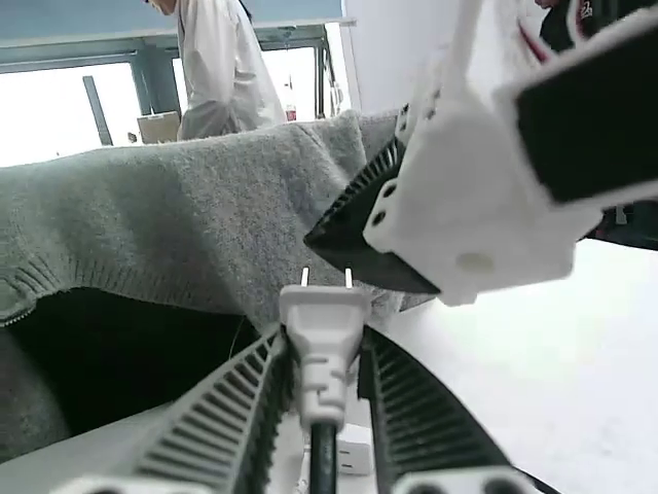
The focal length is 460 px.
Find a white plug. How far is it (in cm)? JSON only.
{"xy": [323, 318], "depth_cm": 12.0}
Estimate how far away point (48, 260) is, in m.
0.343
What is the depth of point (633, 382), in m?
0.346
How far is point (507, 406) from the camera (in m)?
0.334
